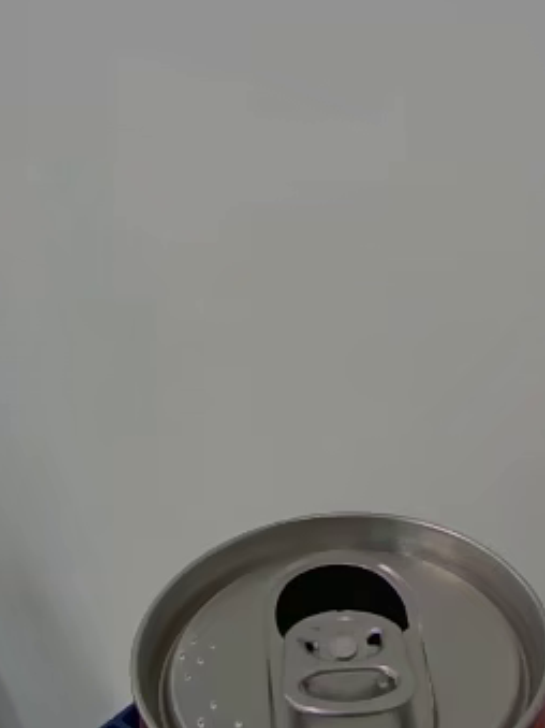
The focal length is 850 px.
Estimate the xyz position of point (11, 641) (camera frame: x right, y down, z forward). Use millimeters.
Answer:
(-346, 369, 1121)

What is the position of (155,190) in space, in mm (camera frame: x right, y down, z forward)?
(-54, -81, 411)

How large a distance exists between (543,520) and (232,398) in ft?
0.602

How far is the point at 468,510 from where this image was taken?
0.995ft

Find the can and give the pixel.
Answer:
(344, 716)

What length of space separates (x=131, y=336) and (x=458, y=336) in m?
0.247

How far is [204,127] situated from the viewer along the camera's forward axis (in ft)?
1.191

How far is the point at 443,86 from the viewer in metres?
0.255

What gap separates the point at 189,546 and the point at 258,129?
0.921ft

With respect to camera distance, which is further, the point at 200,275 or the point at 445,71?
the point at 200,275

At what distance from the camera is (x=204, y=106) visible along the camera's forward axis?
358 millimetres

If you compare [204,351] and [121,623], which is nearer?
[204,351]

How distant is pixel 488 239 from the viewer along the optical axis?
0.259m

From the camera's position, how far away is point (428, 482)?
318 millimetres

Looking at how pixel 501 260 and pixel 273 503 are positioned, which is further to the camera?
pixel 273 503

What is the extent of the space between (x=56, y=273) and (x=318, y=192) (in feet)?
0.898

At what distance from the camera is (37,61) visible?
0.467 metres

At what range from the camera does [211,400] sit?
43.7 cm
